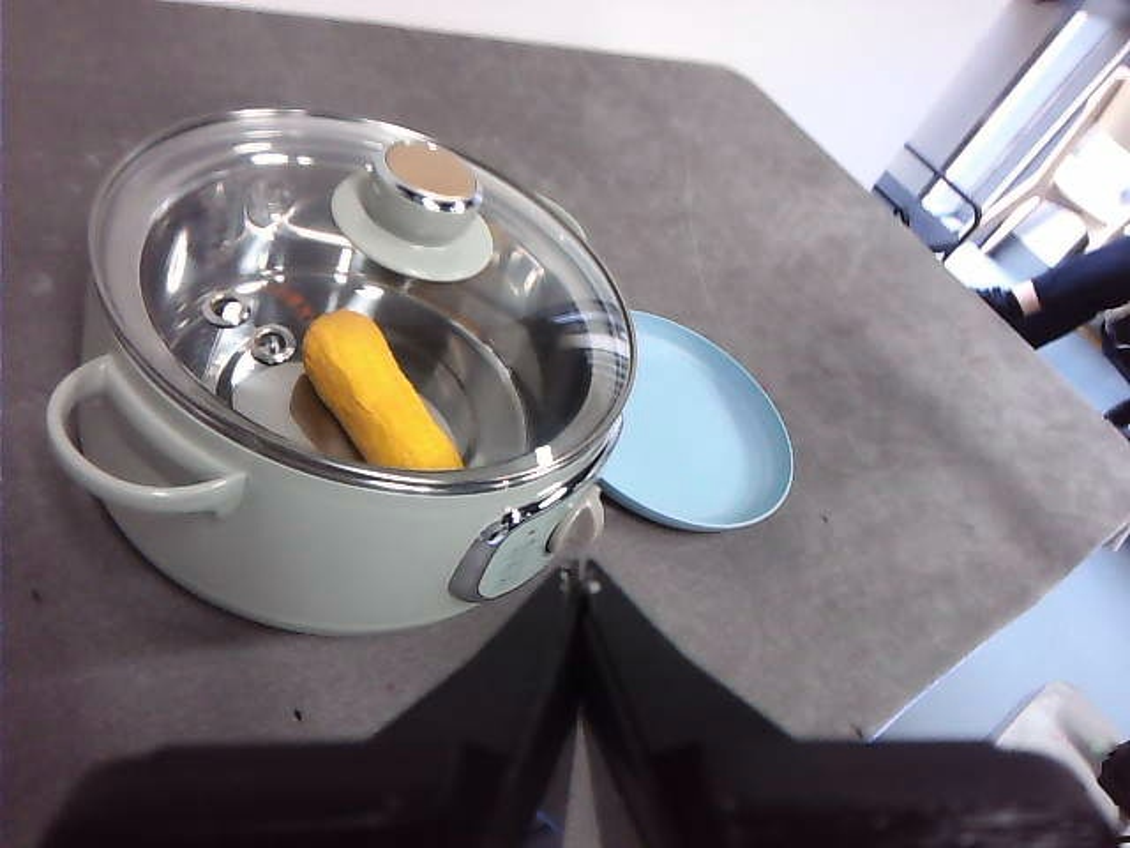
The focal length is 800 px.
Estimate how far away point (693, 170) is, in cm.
88.8
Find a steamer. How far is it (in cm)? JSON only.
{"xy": [318, 532], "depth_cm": 30.8}
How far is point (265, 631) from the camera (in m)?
0.380
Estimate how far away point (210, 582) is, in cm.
34.3
